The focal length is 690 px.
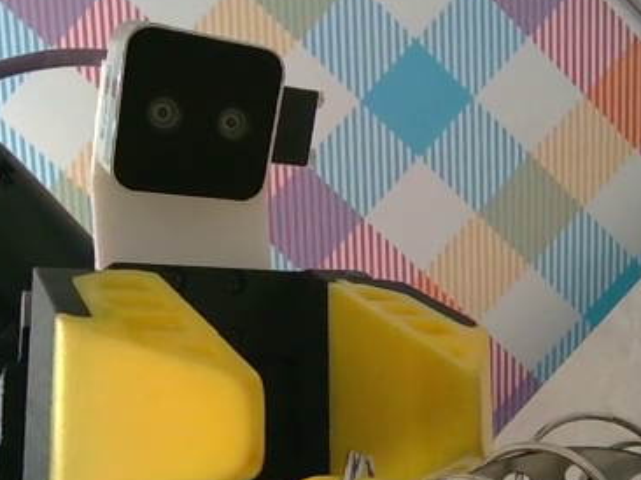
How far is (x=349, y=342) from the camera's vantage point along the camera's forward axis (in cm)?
16.6

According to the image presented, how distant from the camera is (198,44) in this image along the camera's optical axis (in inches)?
6.92

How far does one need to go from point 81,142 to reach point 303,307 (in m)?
0.588

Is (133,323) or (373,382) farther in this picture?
(373,382)

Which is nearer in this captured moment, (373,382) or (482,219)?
(373,382)

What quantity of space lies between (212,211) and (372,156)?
55.4cm

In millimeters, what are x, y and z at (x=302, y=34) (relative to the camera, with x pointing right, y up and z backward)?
(-18, 212, -716)

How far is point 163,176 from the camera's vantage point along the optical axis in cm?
18.2

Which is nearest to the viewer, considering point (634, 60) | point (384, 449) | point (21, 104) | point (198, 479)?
point (198, 479)

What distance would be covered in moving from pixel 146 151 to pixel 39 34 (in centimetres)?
59.7

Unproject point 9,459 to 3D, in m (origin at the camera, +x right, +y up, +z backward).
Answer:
(-0.071, -0.051, -0.158)

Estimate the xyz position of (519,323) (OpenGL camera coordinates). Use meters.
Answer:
(0.224, -0.094, -0.766)

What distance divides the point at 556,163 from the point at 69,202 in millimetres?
522

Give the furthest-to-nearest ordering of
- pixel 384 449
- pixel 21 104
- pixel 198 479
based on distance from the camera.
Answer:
pixel 21 104 → pixel 384 449 → pixel 198 479

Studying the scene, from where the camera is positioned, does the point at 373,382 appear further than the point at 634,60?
No

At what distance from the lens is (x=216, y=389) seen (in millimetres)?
102

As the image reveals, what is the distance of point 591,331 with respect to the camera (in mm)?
777

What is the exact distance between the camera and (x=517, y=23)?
733 millimetres

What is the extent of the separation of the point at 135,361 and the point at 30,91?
675mm

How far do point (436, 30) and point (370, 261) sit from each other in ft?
0.834

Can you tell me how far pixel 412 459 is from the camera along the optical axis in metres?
0.138

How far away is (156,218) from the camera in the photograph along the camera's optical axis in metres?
0.186

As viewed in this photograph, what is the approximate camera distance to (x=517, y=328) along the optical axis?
767mm
